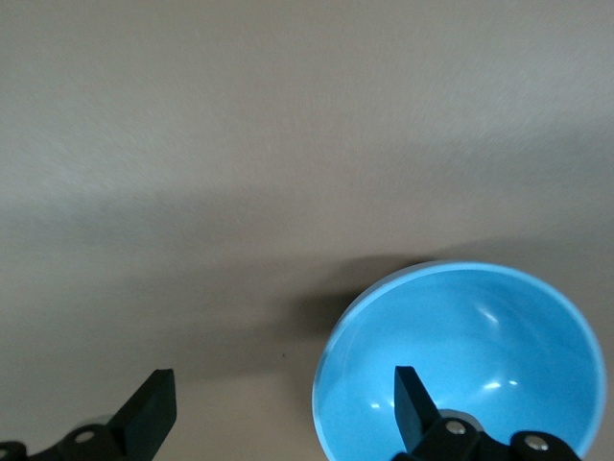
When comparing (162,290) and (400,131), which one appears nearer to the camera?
(400,131)

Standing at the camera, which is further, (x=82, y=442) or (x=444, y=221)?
(x=444, y=221)

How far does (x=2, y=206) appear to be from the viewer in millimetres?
216

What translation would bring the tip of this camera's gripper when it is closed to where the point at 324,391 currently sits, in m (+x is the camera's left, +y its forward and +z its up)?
(-0.018, 0.019, -0.015)

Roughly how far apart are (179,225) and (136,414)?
0.119m

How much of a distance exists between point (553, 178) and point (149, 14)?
0.237 meters

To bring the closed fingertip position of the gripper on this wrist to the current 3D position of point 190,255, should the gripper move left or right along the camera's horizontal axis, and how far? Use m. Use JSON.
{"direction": "left", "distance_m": 0.060}

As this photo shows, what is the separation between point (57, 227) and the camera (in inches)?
8.57

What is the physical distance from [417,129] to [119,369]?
23.2 cm

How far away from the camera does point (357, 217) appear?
0.213 m

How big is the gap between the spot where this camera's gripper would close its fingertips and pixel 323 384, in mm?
26

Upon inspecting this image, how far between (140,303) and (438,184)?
0.622 feet

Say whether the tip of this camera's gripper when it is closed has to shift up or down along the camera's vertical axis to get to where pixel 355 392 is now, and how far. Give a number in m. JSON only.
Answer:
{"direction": "down", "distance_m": 0.027}

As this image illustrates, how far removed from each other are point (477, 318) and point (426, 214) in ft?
0.218

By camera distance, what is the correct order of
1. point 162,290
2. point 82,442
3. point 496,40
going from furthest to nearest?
1. point 162,290
2. point 496,40
3. point 82,442

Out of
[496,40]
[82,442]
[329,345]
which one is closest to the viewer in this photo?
[82,442]

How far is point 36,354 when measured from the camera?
234 millimetres

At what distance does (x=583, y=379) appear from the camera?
0.178 metres

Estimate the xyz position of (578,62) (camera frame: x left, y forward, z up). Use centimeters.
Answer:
(-14.1, 19.5, 9.1)

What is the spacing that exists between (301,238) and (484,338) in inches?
4.77

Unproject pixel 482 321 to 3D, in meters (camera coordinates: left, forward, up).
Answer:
(-0.099, 0.213, -0.050)

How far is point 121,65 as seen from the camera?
0.656ft

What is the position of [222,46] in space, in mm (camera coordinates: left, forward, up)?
(47, 197, 100)

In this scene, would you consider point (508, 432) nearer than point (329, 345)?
No

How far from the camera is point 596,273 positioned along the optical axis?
217mm

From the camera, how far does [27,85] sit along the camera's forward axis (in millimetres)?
203

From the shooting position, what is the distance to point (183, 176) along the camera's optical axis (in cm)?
21.0
